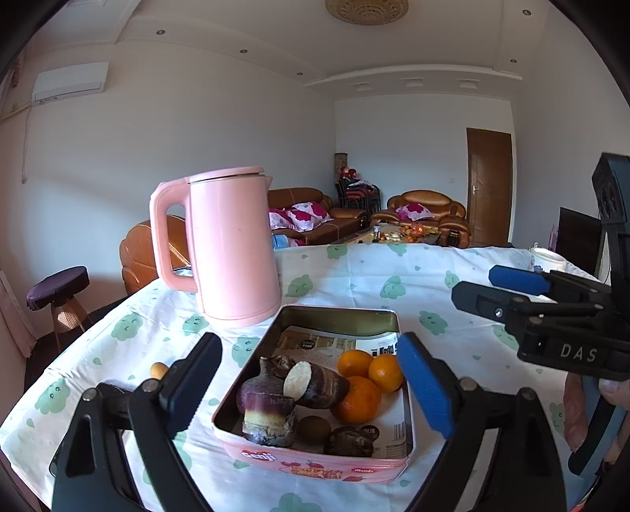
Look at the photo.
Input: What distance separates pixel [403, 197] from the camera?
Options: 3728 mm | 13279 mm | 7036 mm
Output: 3728 mm
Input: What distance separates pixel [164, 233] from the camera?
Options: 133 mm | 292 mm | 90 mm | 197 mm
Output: 292 mm
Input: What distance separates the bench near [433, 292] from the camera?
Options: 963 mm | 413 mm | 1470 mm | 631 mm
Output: 413 mm
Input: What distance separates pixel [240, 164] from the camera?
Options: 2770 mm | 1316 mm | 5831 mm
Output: 2770 mm
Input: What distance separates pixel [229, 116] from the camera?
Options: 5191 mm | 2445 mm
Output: 2445 mm
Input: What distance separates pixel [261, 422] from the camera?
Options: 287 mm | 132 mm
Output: 132 mm
